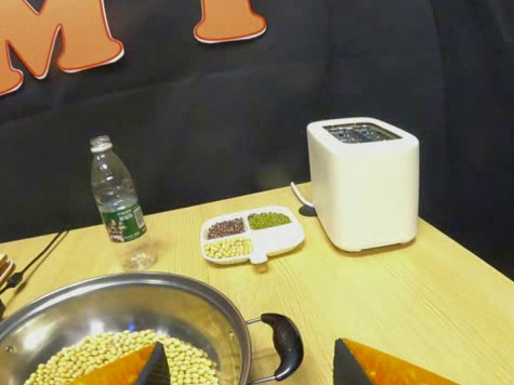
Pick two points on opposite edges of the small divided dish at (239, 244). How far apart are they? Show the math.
Real span: about 15.1 cm
Edges: (201, 246), (301, 227)
Span in pixels = sqrt((301 - 201)^2 + (246 - 227)^2) = 102 px
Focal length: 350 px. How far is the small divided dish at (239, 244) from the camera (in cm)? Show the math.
Depth = focal length * real span / span in pixels = 350 * 15.1 / 102 = 51.8 cm
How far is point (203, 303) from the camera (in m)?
0.299
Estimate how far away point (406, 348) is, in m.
0.267
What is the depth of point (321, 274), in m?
0.413
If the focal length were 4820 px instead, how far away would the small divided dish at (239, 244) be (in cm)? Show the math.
Depth = focal length * real span / span in pixels = 4820 * 15.1 / 102 = 713.5 cm
